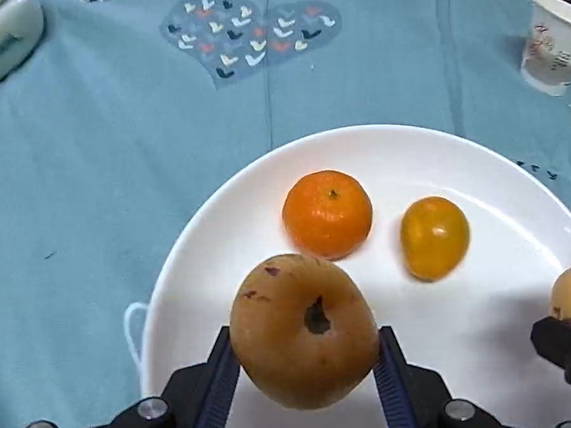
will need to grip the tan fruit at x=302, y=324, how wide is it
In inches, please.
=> 1.5 inches
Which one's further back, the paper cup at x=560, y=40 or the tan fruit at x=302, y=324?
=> The paper cup
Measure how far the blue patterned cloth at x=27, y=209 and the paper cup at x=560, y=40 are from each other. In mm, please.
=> 435 millimeters
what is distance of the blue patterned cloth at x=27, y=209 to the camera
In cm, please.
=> 21.3 centimeters
